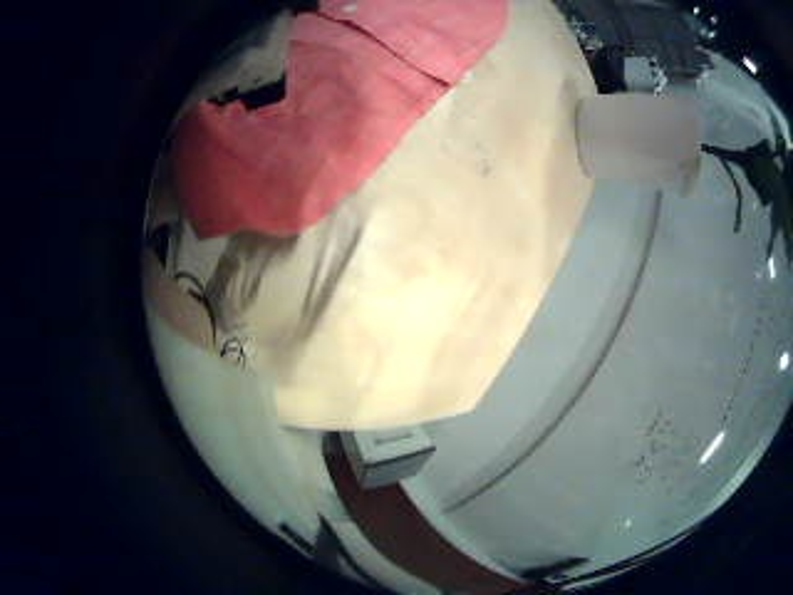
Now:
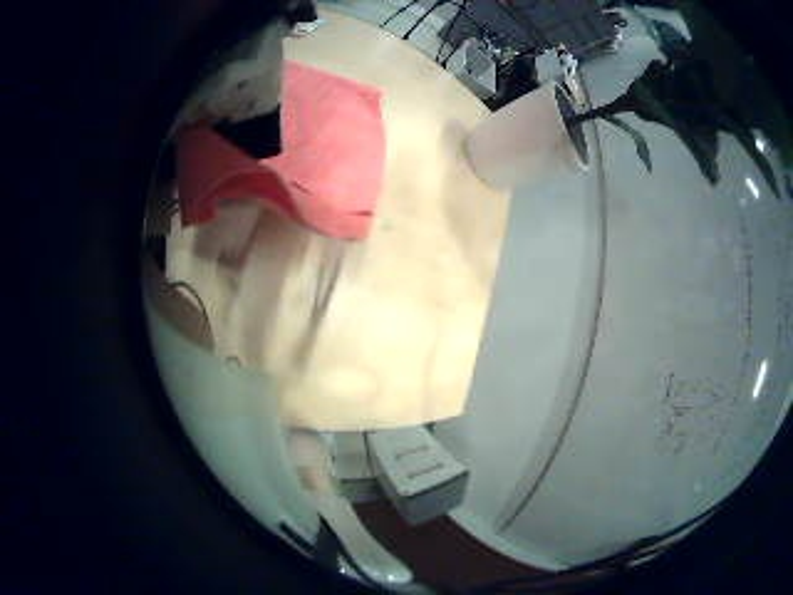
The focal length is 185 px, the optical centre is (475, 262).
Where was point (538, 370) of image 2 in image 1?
[539, 369]
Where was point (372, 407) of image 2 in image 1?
[389, 406]
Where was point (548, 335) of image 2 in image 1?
[560, 338]
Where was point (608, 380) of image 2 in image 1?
[604, 399]
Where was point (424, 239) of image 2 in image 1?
[519, 204]
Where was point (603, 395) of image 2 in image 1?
[595, 411]
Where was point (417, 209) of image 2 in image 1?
[522, 162]
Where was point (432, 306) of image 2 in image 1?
[498, 293]
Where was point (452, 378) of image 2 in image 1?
[482, 374]
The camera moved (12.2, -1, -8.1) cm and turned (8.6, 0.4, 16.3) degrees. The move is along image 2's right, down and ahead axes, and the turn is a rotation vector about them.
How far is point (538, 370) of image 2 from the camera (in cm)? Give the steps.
Match in image 1: (539, 369)
Lens distortion: too large to triangulate
Depth by eye ~ 70.6 cm
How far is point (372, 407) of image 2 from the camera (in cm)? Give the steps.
Match in image 1: (389, 406)
Lens distortion: too large to triangulate
Depth by eye ~ 23.6 cm
